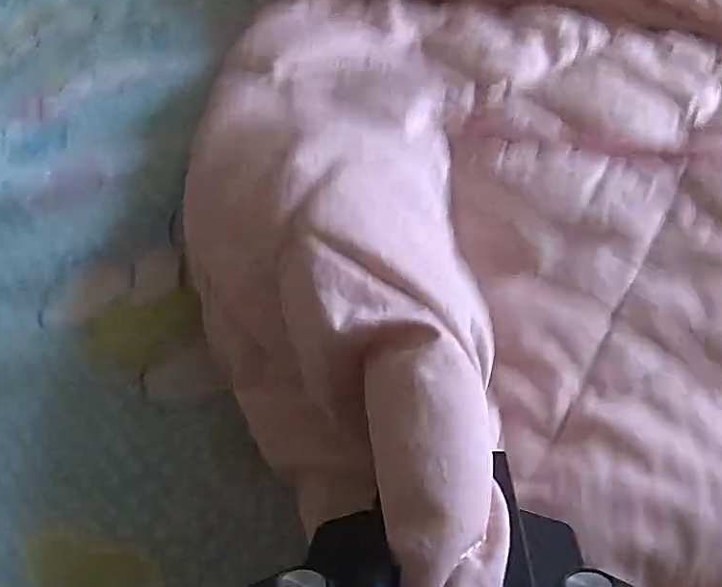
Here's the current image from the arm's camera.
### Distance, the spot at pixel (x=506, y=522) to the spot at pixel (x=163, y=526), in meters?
Somewhere around 0.10 m.

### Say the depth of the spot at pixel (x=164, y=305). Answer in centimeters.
I'd estimate 18 cm.

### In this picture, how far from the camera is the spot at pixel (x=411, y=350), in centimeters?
The spot at pixel (x=411, y=350) sits about 11 cm away.

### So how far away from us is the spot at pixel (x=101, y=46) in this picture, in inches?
Approximately 13 in.

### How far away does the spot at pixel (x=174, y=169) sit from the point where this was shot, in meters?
The spot at pixel (x=174, y=169) sits about 0.22 m away.

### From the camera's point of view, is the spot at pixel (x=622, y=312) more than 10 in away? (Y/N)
N

